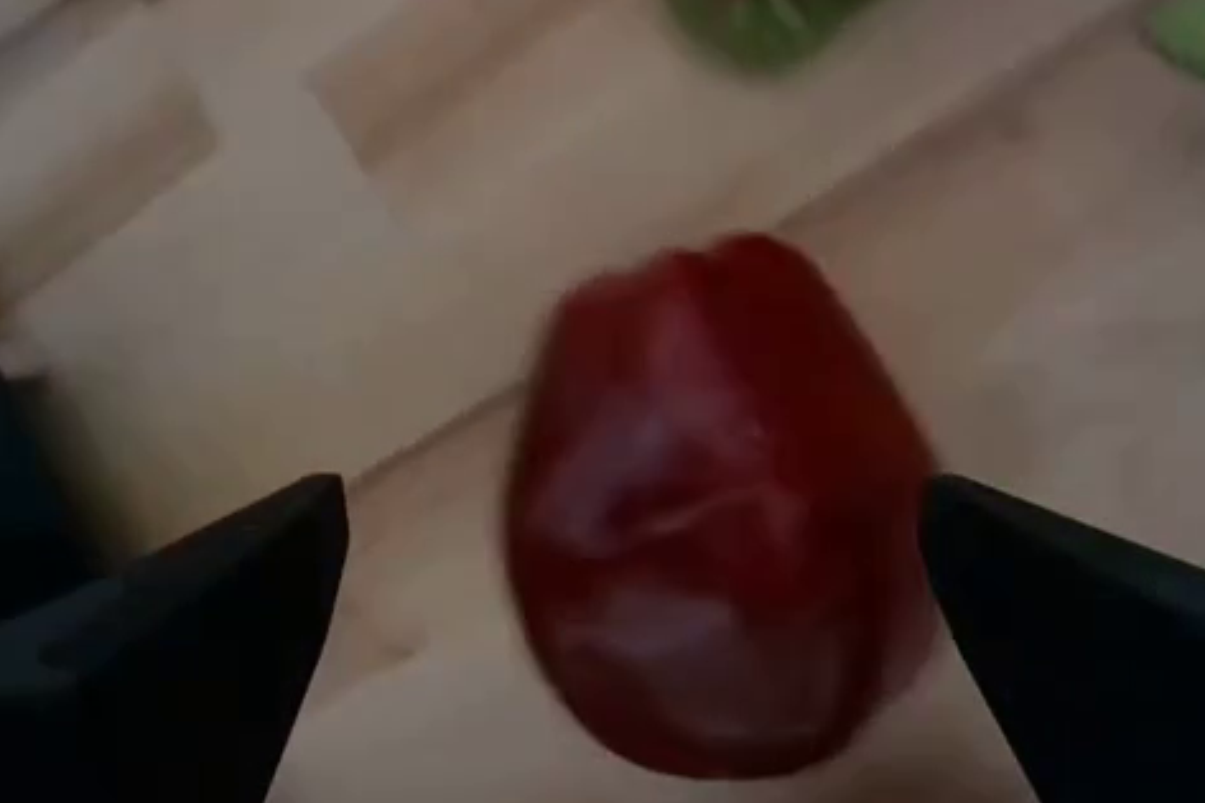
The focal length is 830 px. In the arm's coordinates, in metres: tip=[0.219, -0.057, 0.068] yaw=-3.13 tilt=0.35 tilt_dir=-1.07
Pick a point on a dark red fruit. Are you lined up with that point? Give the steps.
Dark red fruit: pixel (719, 518)
Going straight down, the gripper lands at: (652, 506)
Error right in the picture ≈ 0.010 m
Error up in the picture ≈ -0.001 m
Picture right, in the arm's axes = (cos(yaw), sin(yaw)) = (cos(-3.13), sin(-3.13)) = (-1.000, -0.012)
Picture up, in the arm's axes = (-sin(yaw), cos(yaw)) = (0.012, -1.000)
Move = error right × picture right + error up × picture up = 0.010 × (-1.000, -0.012) + (-0.001) × (0.012, -1.000) = (-0.010, 0.001) m
Goal = tip + move = (0.219, -0.057) + (-0.010, 0.001) = (0.209, -0.056) m
Distance to move = √((-0.010)² + 0.001²) = 0.010 m
Lined up (within 0.02 m)? 0.010 < 0.02, so yes
